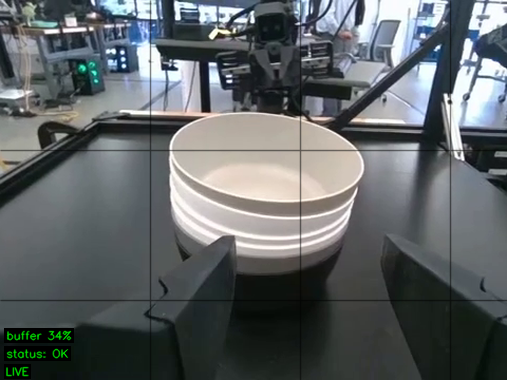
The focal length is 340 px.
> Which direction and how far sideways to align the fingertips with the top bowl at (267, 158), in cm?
About 2.3 centimeters left.
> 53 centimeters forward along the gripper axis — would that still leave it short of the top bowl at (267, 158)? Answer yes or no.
No
